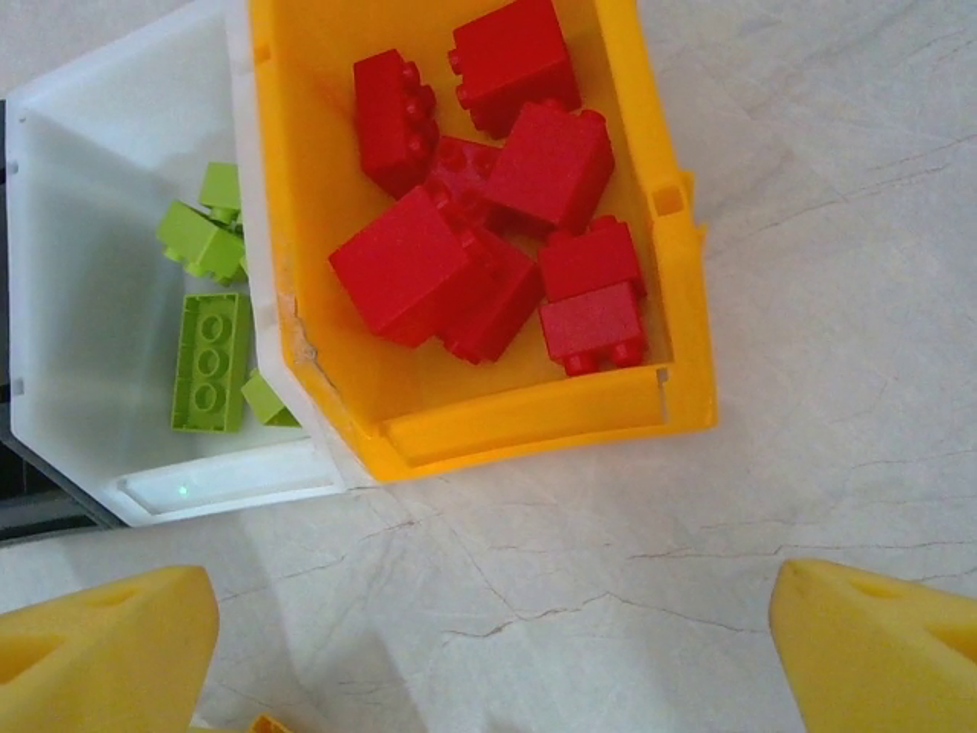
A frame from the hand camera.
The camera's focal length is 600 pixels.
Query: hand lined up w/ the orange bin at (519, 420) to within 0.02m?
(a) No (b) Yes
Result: (a)
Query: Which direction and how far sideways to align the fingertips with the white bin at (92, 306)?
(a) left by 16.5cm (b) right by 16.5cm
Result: (a)
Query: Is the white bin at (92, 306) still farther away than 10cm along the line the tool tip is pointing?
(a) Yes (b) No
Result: (a)
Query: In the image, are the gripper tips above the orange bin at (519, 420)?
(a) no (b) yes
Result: (a)
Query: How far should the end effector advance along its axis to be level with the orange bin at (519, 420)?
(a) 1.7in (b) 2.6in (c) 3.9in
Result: (c)
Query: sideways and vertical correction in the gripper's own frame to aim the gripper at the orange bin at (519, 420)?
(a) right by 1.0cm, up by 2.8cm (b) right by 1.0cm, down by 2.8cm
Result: (b)
